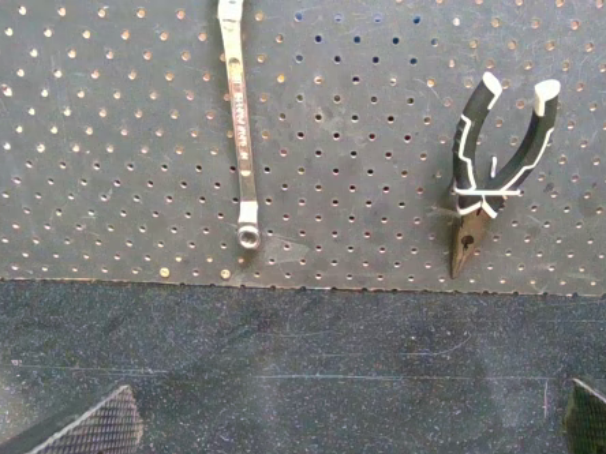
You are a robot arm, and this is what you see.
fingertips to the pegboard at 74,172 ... 32.7 cm
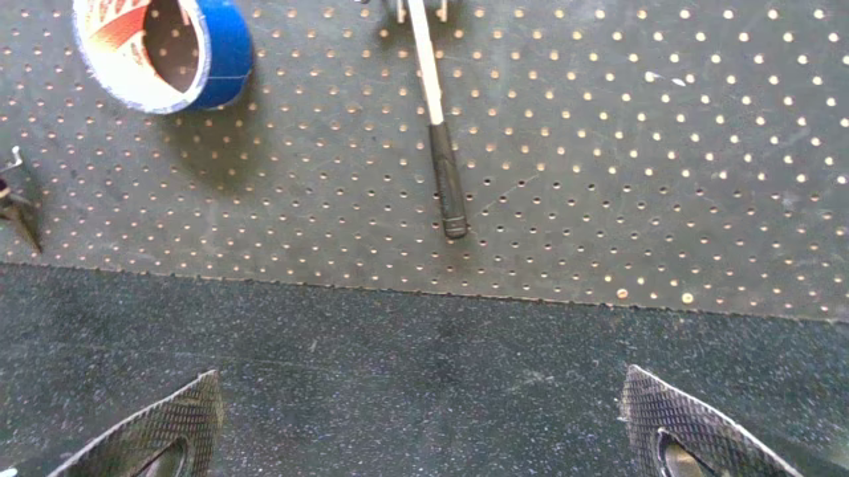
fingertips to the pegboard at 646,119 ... 27.7 cm
